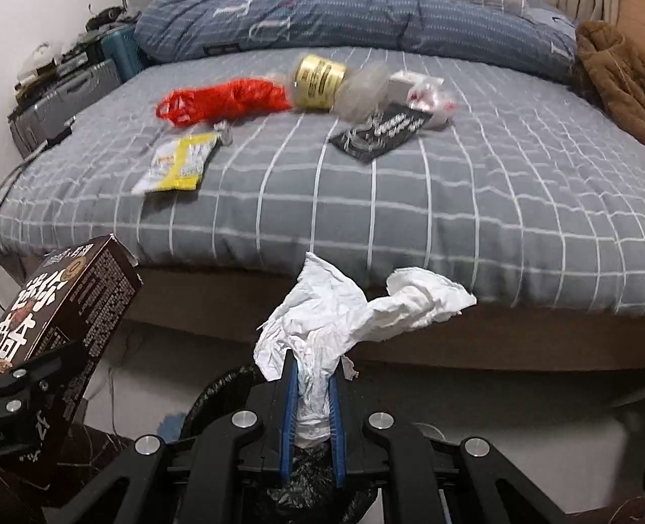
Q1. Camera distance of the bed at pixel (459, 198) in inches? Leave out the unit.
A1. 9.9

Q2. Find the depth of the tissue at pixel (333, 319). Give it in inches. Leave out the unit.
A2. 5.3

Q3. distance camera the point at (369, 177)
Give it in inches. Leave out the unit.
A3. 10.4

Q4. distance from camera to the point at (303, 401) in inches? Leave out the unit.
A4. 4.2

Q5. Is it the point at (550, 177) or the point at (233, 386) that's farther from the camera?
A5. point at (233, 386)

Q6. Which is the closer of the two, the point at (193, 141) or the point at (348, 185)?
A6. point at (348, 185)

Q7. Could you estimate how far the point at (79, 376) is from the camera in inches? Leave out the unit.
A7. 4.6

